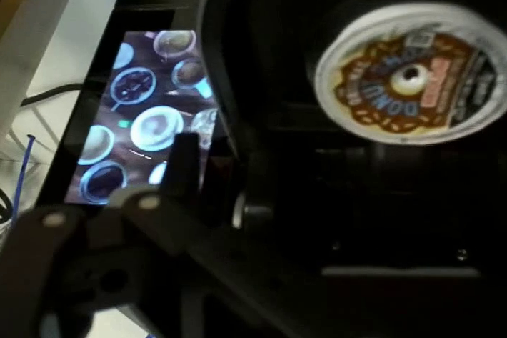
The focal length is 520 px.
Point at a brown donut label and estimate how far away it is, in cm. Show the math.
Position in the image: (372, 93)
Edge pixels: (341, 104), (492, 65)
Span in the image = √((492 - 341)² + (104 - 65)²) = 156 px
Real span ≈ 3.9 cm
Depth = focal length · real span / span in the image = 520 · 3.9 / 156 = 13.0 cm
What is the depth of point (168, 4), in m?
0.272
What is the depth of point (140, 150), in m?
0.219
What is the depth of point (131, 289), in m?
0.116
